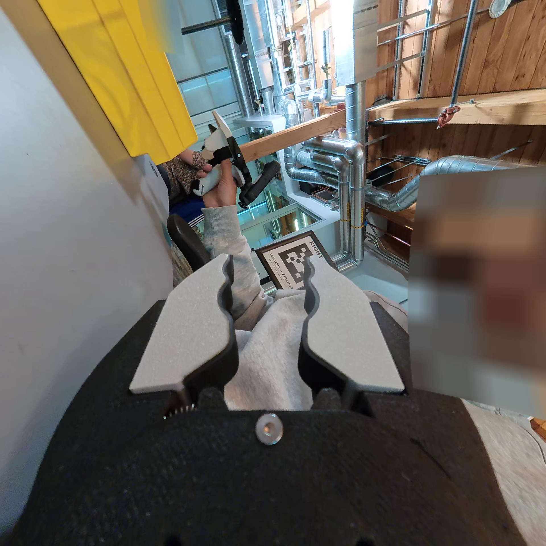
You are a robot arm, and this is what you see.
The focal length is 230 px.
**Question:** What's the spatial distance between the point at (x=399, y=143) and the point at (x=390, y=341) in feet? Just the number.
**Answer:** 12.5

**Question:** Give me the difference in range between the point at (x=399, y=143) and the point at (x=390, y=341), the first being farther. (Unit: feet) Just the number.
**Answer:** 9.7

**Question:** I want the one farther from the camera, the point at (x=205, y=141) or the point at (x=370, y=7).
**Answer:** point at (x=370, y=7)

